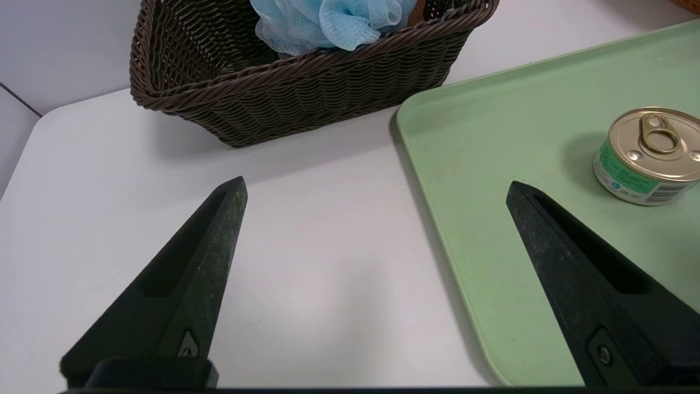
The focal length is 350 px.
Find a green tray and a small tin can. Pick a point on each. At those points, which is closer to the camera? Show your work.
Green tray: pixel (491, 163), depth ≈ 29.8 cm
Small tin can: pixel (651, 156), depth ≈ 23.8 cm
Comparison: 23.8 < 29.8
Closer to the camera: small tin can
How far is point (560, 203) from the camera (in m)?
0.268
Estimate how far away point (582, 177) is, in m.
0.277
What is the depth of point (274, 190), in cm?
32.4
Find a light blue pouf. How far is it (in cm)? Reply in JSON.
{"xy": [328, 19], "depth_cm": 23.9}
